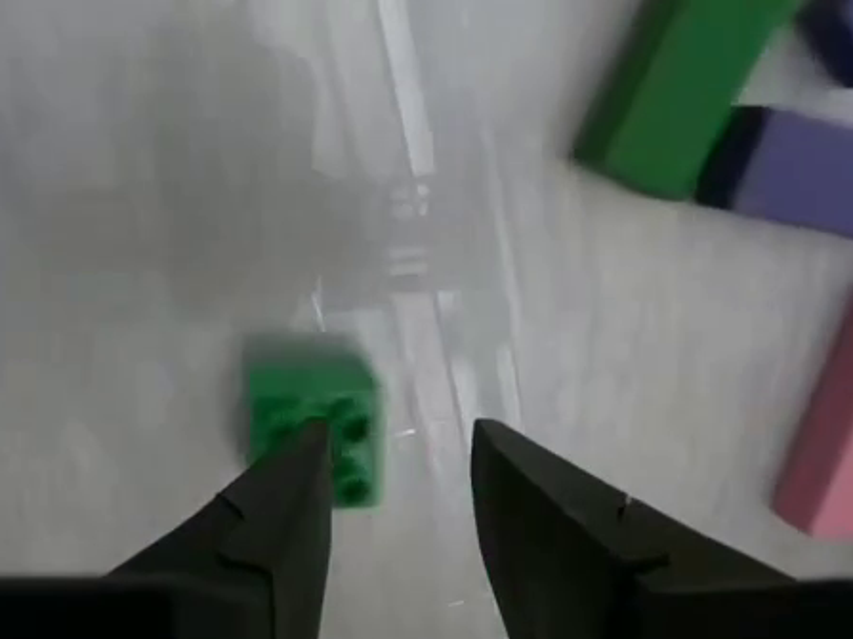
The distance separating the small green square block seen at (315,382) from the fingertips is 3.9cm.
